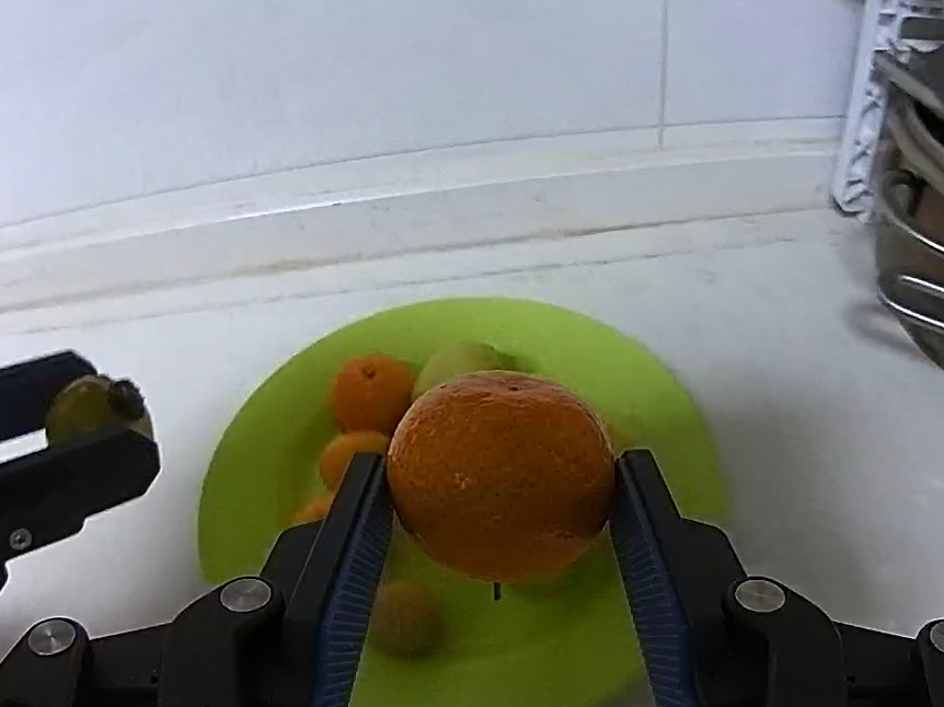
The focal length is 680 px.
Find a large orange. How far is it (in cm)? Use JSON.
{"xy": [499, 473], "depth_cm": 10.6}
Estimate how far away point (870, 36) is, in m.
0.327
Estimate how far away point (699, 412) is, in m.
0.283
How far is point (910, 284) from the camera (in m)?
0.260
